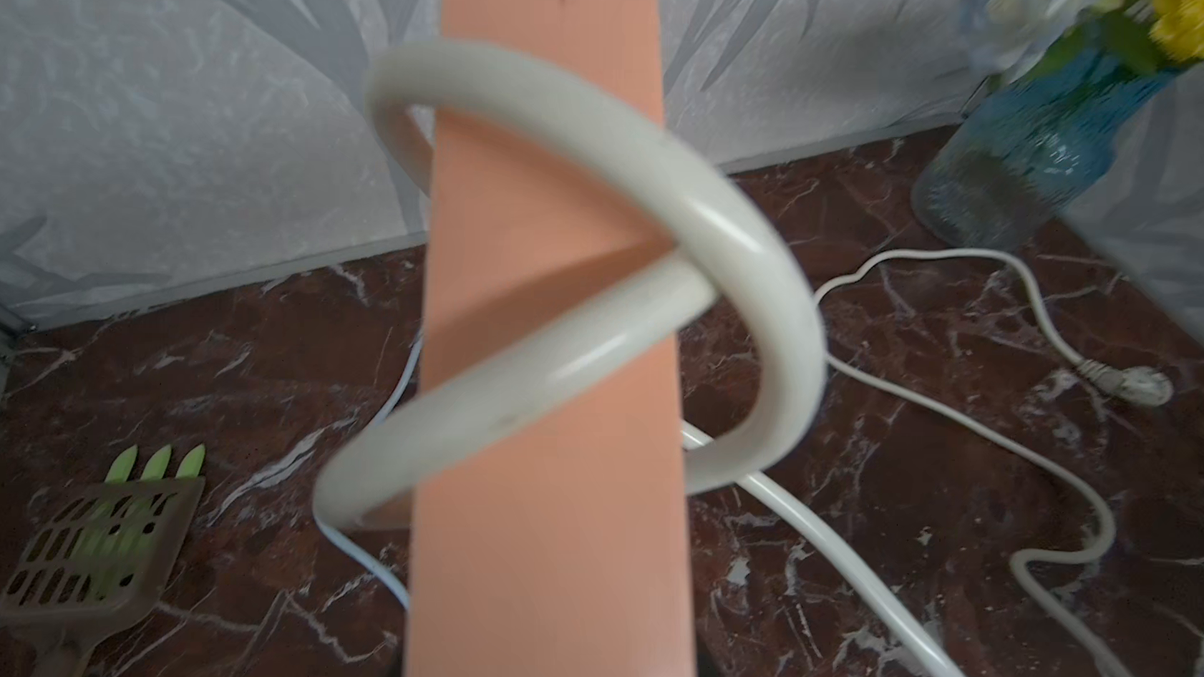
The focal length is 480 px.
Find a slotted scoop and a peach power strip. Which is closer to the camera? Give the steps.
Slotted scoop: pixel (91, 573), depth ≈ 31.1 cm
Peach power strip: pixel (550, 564), depth ≈ 5.3 cm
Depths: 5.3 < 31.1
Closer: peach power strip
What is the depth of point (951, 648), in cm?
34.7
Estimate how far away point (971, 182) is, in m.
0.512
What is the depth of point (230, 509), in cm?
37.3
